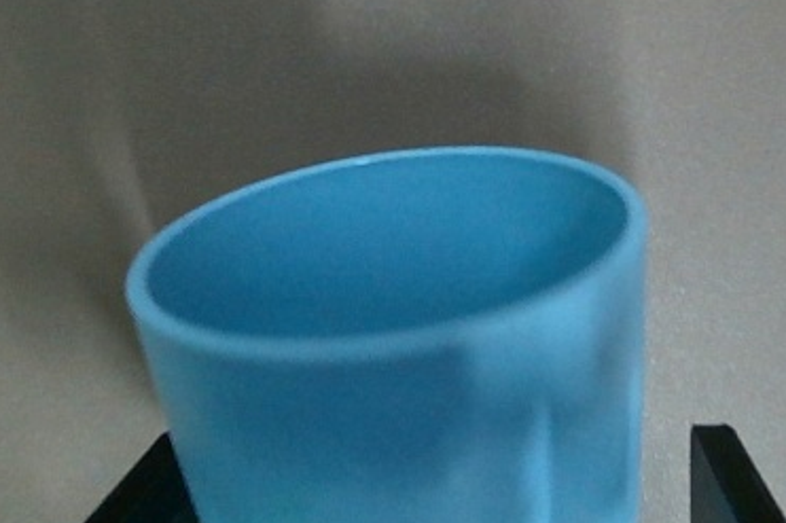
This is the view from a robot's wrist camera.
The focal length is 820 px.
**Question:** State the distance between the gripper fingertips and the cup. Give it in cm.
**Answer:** 6.2

